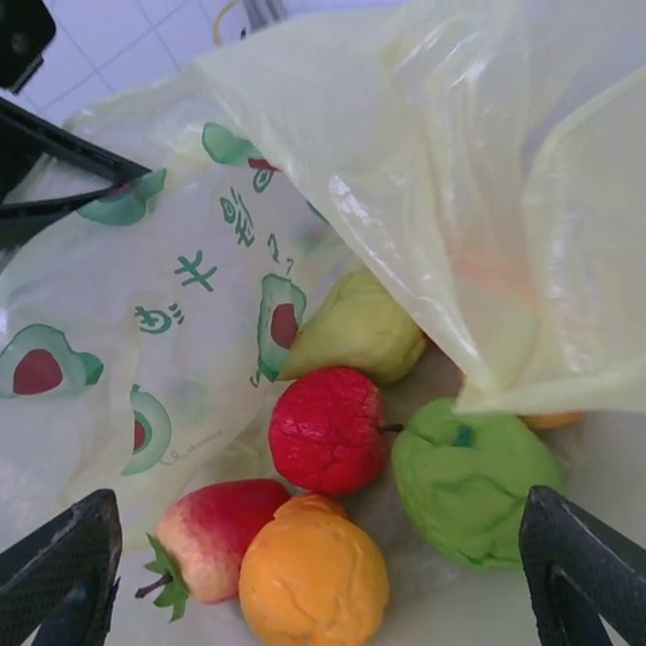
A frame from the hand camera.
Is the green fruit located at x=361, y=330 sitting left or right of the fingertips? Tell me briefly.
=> My answer: right.
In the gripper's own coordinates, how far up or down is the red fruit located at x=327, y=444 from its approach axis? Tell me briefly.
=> It's 92 millimetres down in the gripper's frame.
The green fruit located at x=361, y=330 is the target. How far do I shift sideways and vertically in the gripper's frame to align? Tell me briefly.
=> Move 23 millimetres right and 55 millimetres down.
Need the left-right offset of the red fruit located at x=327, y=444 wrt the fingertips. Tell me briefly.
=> Roughly 5 millimetres right.
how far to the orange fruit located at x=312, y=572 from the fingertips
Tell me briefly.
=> Roughly 135 millimetres.
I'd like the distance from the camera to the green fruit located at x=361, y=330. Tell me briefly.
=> I'd say 285 millimetres.
